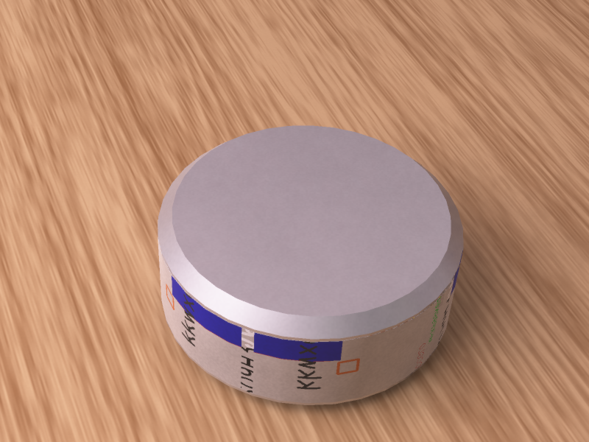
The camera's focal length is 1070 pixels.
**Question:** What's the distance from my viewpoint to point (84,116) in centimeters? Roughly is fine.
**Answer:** The image puts point (84,116) at a depth of 38cm.

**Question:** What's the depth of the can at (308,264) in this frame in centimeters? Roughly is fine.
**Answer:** From the viewpoint of this photo, the can at (308,264) is 28cm away.

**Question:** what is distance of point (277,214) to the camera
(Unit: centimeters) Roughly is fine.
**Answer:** Relative to the camera, point (277,214) sits at a depth of 29cm.

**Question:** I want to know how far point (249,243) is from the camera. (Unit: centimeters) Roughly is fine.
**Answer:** Along the camera's viewing axis, point (249,243) is 29cm out.

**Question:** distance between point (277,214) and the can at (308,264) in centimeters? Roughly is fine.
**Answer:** Between point (277,214) and the can at (308,264), the distance is 2cm.

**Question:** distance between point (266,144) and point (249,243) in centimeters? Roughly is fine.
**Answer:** The real-world distance between point (266,144) and point (249,243) is approximately 4cm.

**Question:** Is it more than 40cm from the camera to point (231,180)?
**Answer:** no

